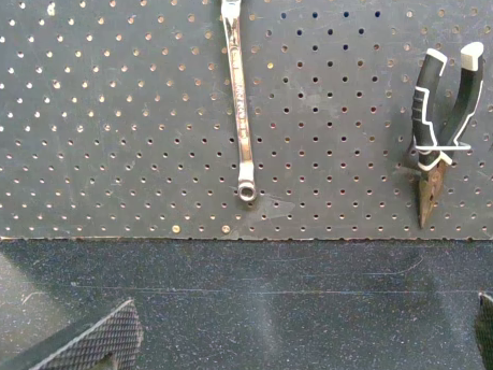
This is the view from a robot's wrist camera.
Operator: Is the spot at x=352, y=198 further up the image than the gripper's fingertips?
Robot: yes
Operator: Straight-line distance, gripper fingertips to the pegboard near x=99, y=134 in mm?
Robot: 315 millimeters
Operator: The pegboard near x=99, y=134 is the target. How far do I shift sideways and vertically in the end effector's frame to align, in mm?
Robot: 207 millimeters left, 27 millimeters down
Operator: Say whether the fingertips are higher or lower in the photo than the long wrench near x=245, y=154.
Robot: lower
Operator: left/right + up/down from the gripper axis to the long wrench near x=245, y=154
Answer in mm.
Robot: 66 millimeters left, 43 millimeters down
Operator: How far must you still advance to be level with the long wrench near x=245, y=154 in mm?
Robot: 234 millimeters
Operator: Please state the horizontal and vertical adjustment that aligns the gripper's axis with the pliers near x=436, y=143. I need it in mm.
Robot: 102 millimeters right, 22 millimeters down
